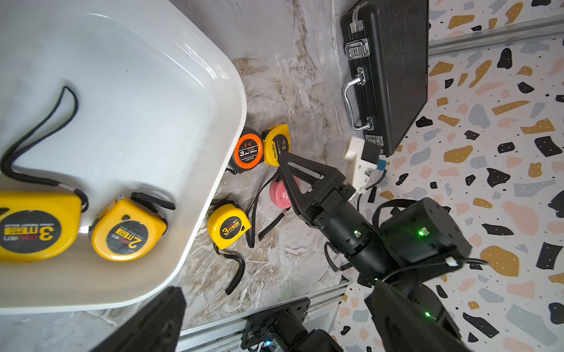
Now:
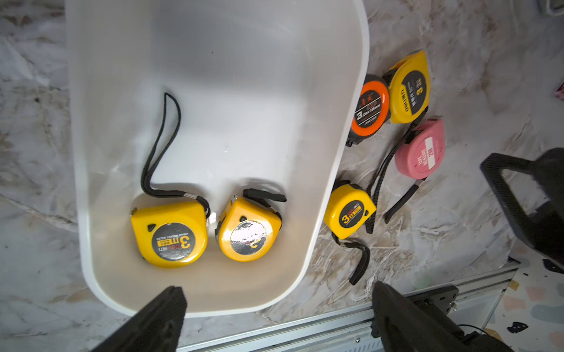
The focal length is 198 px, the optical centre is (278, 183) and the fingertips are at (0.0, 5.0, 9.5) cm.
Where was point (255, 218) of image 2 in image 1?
[139, 219]
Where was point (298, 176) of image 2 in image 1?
[188, 190]
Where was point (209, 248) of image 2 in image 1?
[77, 245]
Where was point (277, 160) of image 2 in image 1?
[172, 173]
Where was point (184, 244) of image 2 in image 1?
[44, 235]
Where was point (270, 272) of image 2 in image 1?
[144, 272]
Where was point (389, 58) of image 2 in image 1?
[269, 123]
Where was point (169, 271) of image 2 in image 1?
[13, 265]
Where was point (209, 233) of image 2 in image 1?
[80, 228]
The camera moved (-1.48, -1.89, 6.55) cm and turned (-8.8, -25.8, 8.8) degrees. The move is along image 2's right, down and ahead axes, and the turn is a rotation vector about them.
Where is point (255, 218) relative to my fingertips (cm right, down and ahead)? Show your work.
Match in image 1: (139, 219)
Lens distortion: small
Corrected for the turn = (139, 219) rotated by (8.8, 25.8, -8.8) degrees = (250, 195)
Disparity in y = 195 - 218 = -23 px
Pixels from centre = 195 - 183 = 12 px
Depth = (focal length * move down - pixels from centre * move ahead) / disparity = (198 * (-1.89) - 12 * 6.55) / (-23) = (-374.22 - 78.6) / (-23) = -452.82 / (-23) = 19.7 cm
Right of the camera: about -2.3 cm
Down from the camera: about 3.3 cm
From the fingertips = (right, down, depth) - fingertips = (-2.3, 3.3, 19.7) - (0.0, 5.0, 9.5) = (-2.3, -1.7, 10.2) cm
Is that point where the fingertips would close? no
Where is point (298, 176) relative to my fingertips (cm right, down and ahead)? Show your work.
Match in image 1: (188, 190)
Lens distortion: small
Corrected for the turn = (188, 190) rotated by (8.8, 25.8, -8.8) degrees = (282, 166)
Disparity in x = 282 - 298 = -16 px
Pixels from centre = 282 - 278 = 4 px
Depth = (focal length * move right - pixels from centre * move ahead) / disparity = (198 * (-1.48) - 4 * 6.55) / (-16) = (-293.04 - 26.2) / (-16) = -319.24 / (-16) = 20.0 cm
Right of the camera: about 1.9 cm
Down from the camera: about -0.6 cm
From the fingertips = (right, down, depth) - fingertips = (1.9, -0.6, 20.0) - (0.0, 5.0, 9.5) = (1.9, -5.6, 10.5) cm
Is that point where the fingertips would close? no
